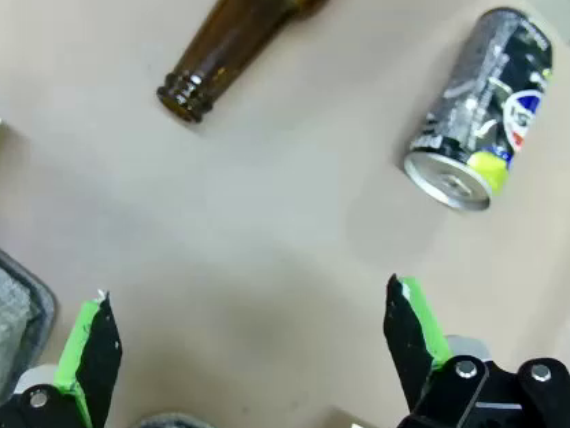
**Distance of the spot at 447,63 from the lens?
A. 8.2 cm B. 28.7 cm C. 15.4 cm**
B

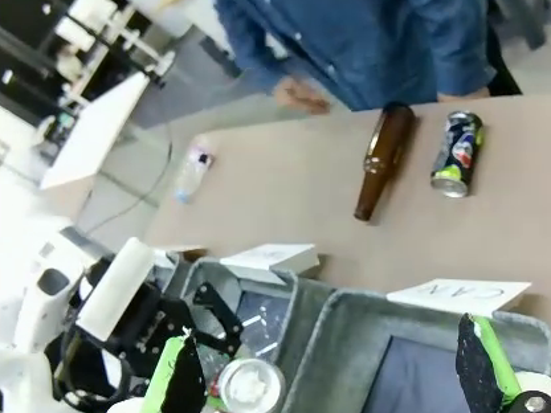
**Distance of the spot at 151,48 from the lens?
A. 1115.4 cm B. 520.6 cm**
B

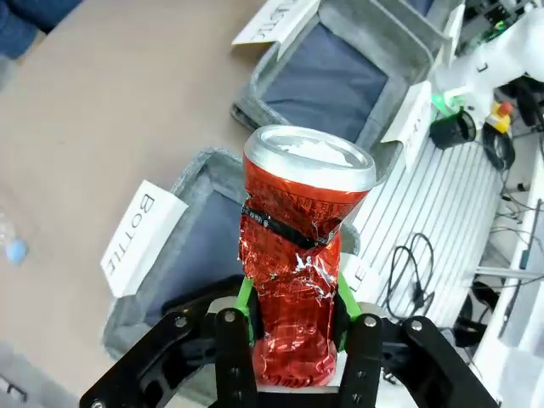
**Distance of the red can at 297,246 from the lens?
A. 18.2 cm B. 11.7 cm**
B

